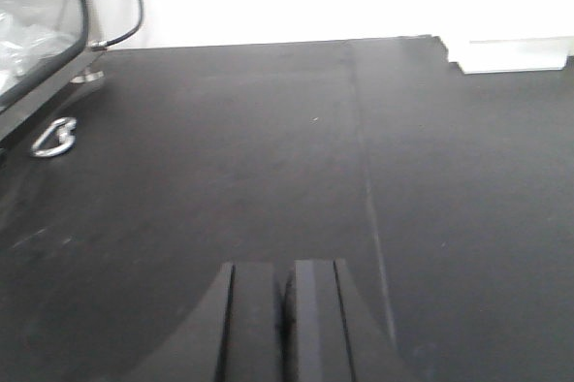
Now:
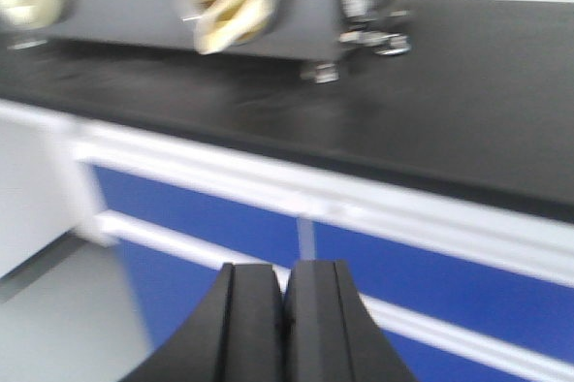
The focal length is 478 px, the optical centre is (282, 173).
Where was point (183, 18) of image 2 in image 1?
out of view
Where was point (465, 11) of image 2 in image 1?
[169, 66]
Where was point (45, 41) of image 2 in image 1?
out of view
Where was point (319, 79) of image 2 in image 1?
out of view
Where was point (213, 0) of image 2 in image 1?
out of view
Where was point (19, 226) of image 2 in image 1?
out of view
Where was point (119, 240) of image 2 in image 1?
out of view
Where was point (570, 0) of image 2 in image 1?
[281, 41]
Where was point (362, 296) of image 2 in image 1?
out of view
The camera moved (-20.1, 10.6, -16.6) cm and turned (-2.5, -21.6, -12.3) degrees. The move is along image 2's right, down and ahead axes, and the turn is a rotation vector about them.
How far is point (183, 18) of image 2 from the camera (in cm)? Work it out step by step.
Same point in image 1: out of view, so can't triangulate
Depth by eye ~ 71.4 cm
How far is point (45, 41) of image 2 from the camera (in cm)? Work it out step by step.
Same point in image 1: out of view, so can't triangulate
Depth by eye ~ 95.1 cm
